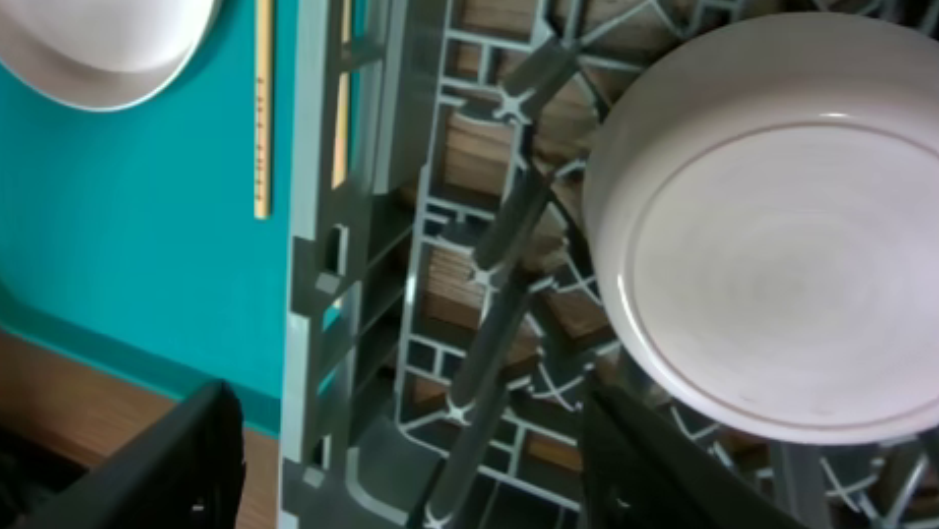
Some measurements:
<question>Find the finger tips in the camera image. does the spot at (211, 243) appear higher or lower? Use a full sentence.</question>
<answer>In the camera image, the spot at (211, 243) appears higher than the finger tips.</answer>
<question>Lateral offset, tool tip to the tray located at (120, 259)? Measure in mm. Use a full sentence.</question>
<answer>The side-to-side move that centers the gripper on the tray located at (120, 259) is 175 mm left.</answer>
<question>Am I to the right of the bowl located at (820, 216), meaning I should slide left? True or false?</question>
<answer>False.</answer>
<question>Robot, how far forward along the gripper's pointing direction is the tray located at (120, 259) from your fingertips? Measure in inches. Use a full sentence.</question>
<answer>Moving straight along its axis, the tool tip reaches the level of the tray located at (120, 259) after 10.4 in.</answer>
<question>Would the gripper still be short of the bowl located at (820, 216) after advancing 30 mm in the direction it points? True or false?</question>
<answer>True.</answer>
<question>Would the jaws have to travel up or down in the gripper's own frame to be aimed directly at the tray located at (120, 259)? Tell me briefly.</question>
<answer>Move the gripper down.</answer>
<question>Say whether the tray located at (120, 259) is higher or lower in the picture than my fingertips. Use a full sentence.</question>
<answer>The tray located at (120, 259) is higher in the picture.</answer>
